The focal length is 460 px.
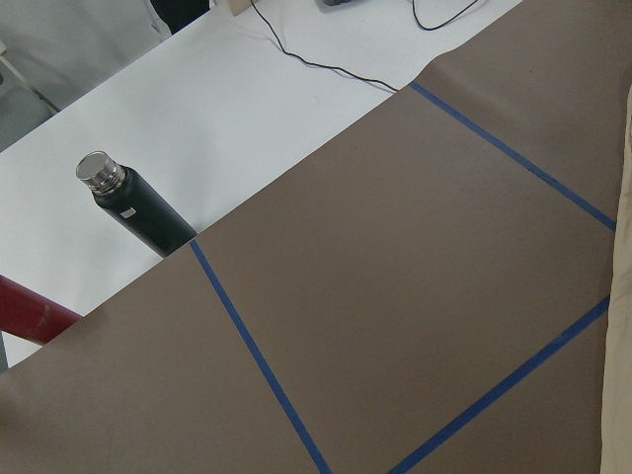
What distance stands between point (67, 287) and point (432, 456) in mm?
677

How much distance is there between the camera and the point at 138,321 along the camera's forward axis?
612 mm

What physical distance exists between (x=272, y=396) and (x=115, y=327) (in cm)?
25.2

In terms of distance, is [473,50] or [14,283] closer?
[14,283]

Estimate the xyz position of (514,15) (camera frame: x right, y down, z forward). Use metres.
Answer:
(0.302, -0.342, 0.698)

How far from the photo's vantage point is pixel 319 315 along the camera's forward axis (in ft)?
1.792

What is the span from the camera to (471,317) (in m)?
0.495

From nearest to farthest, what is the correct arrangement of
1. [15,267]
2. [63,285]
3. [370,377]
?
[370,377], [63,285], [15,267]

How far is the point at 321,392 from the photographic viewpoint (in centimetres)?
50.1

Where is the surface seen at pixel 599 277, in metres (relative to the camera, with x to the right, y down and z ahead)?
(0.295, 0.040, 0.478)

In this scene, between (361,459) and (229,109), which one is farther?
(229,109)

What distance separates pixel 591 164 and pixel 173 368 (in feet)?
1.834

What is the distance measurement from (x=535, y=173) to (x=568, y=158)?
42mm

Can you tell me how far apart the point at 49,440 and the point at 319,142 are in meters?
0.597

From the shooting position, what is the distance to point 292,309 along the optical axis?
0.559m

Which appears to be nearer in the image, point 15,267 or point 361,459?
point 361,459

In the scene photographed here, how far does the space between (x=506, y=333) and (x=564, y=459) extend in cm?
12.3

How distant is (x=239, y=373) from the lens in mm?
537

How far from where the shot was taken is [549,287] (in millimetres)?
487

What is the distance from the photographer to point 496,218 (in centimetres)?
54.3

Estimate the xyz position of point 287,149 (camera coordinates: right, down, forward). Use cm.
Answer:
(-5.2, -16.4, 83.5)

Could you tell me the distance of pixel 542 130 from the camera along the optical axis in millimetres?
584

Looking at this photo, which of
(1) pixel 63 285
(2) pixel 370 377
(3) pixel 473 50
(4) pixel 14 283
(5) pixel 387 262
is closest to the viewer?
(2) pixel 370 377
